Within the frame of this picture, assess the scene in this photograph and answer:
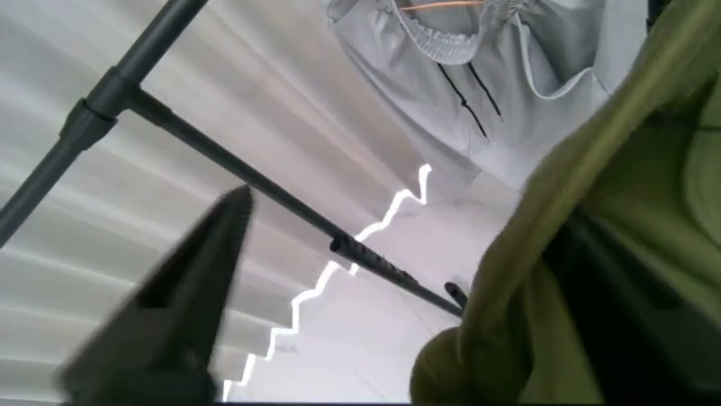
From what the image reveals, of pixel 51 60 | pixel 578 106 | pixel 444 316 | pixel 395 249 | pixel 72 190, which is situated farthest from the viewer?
pixel 395 249

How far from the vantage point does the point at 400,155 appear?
4.614 ft

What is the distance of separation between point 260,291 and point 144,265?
44.3 cm

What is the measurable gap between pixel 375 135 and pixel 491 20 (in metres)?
0.91

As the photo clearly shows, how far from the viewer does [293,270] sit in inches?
56.79

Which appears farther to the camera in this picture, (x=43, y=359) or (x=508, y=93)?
(x=43, y=359)

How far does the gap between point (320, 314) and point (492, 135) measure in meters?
1.13

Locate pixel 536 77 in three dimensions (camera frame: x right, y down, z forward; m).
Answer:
(0.224, -0.162, 0.450)

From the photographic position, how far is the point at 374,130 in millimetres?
1290

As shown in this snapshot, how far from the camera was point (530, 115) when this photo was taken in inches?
21.55

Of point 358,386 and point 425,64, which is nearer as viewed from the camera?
point 425,64

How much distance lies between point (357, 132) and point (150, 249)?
2.511 ft

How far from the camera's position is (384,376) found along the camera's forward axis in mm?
1228

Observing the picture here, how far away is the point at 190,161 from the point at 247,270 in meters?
0.47

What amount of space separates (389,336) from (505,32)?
1100 millimetres

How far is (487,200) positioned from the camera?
1.32 metres

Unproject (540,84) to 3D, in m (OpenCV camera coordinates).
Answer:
(0.230, -0.155, 0.454)

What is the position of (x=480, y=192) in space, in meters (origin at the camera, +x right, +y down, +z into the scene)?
(0.454, -0.051, 1.346)

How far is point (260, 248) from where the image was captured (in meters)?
1.31

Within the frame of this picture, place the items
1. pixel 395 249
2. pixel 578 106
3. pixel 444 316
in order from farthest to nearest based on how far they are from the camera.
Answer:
1. pixel 395 249
2. pixel 444 316
3. pixel 578 106

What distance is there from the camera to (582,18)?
375 mm

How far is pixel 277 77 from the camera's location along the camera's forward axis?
1.03 meters

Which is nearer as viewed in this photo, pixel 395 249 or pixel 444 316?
pixel 444 316
